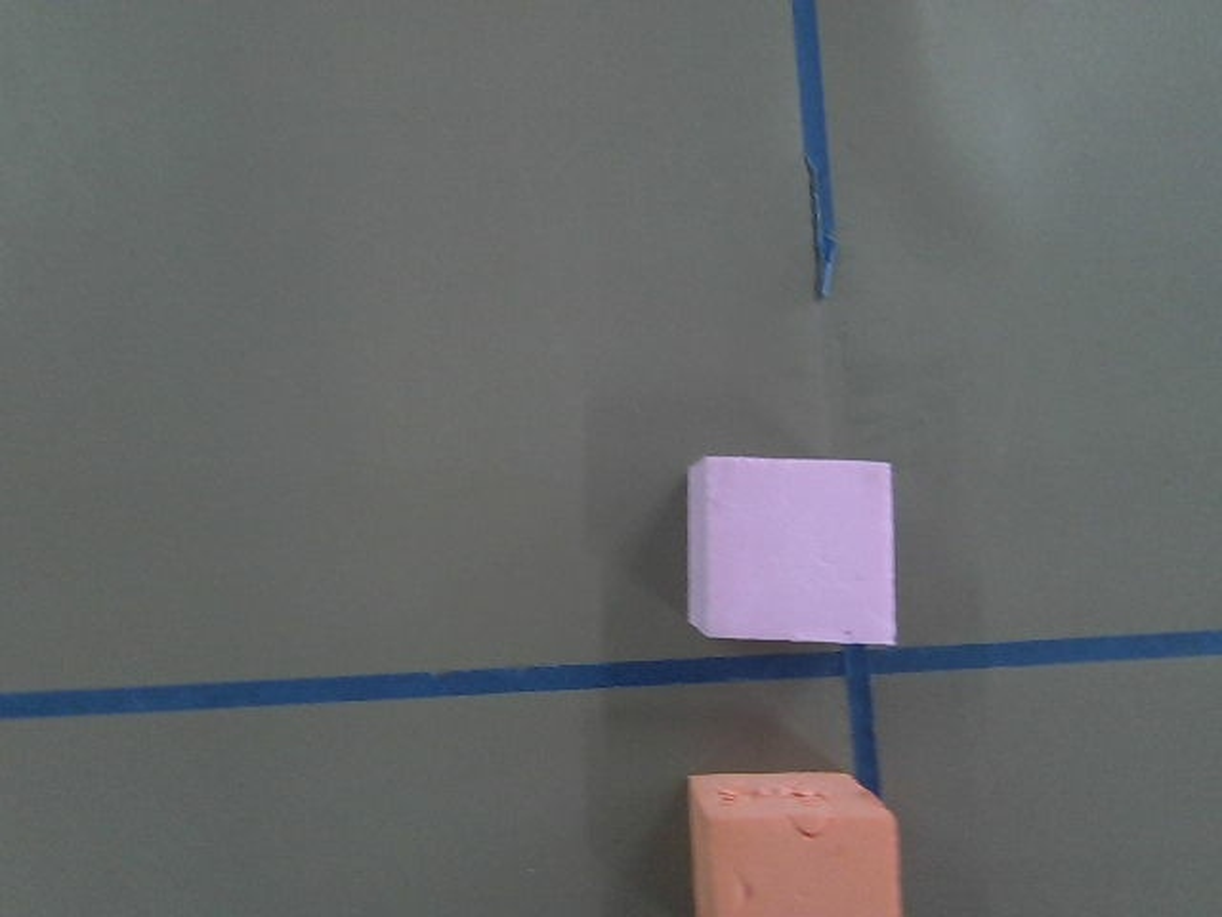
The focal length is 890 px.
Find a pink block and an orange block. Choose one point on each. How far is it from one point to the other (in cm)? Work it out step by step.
Pink block: pixel (791, 535), depth ≈ 27.1 cm
Orange block: pixel (787, 845), depth ≈ 27.4 cm
Difference across the image ≈ 9.6 cm
Depth difference = 27.4 − 27.1 = 0.3 cm
Total distance = √(difference across the image² + depth difference²) = √(9.6² + 0.3²) = 9.6 cm
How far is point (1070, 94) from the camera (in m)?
0.343
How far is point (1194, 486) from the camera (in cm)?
33.8
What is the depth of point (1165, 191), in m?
0.343
